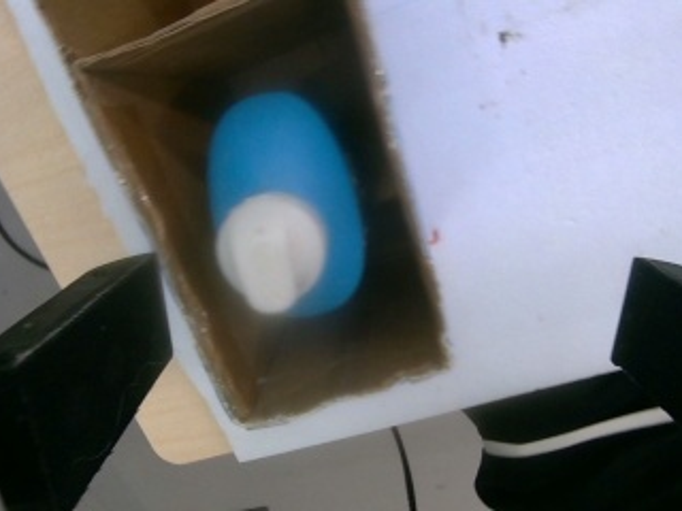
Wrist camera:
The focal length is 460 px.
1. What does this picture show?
A blue bottle with a white pump top sits in a cardboard compartment beside a white surface, with dark gripper fingers at the edges.
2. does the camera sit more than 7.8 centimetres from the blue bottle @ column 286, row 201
Yes
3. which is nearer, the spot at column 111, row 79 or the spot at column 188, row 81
spot at column 111, row 79
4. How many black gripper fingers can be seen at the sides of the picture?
Two fingers
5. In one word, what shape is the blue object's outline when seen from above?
Oval
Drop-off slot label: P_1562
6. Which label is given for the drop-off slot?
The drop-off slot label is P_1562.
